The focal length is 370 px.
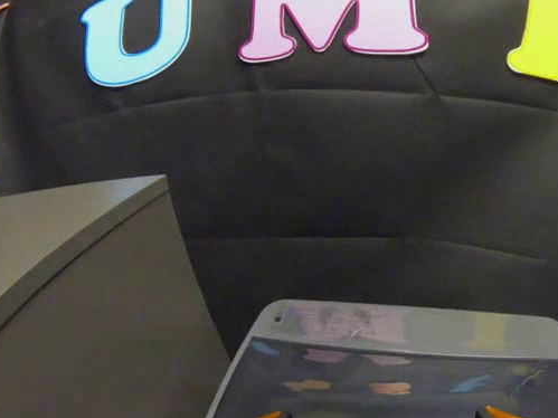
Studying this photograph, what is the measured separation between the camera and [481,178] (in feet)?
2.075

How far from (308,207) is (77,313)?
57.8 cm

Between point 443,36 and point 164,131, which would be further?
point 164,131

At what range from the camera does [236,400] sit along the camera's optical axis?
1.028ft

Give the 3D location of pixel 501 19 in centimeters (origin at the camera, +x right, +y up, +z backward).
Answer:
(34.9, 42.4, -49.1)

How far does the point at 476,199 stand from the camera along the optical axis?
25.66 inches

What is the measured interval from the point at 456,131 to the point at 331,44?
0.982 ft

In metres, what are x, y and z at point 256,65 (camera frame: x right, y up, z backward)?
(-0.062, 0.319, -0.665)

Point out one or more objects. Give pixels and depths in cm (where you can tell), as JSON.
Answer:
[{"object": "black cloth wall", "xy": [445, 192], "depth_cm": 66.8}, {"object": "tall grey cabinet-like box", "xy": [43, 326]}, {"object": "grey top-loading washing machine", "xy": [400, 349], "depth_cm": 32.1}]

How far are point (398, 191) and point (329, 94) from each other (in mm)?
258

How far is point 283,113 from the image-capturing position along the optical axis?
2.275ft

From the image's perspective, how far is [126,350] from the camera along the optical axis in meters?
0.277

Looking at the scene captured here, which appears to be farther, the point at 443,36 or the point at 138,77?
the point at 138,77

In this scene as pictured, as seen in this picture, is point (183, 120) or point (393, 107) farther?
point (183, 120)

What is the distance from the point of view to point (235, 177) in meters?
0.779

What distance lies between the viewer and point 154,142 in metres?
0.793

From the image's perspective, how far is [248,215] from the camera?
81.2 centimetres

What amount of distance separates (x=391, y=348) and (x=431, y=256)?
467 millimetres
